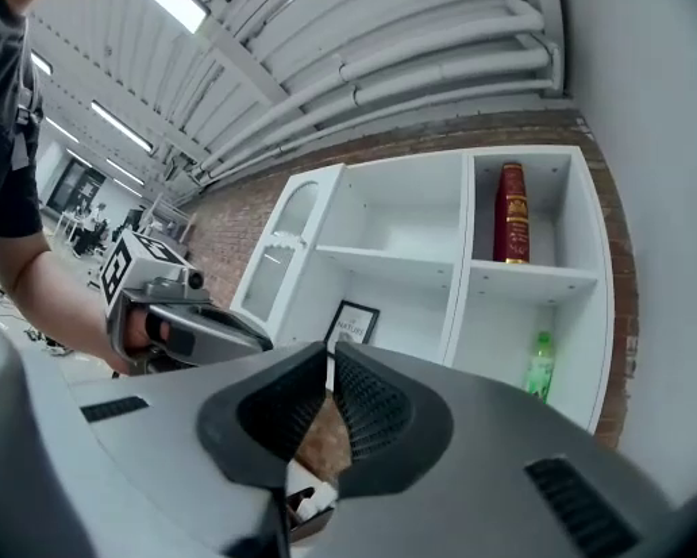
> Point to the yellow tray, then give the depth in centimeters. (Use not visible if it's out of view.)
not visible
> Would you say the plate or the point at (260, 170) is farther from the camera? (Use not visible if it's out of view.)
not visible
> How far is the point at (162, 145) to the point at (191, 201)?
135 cm.
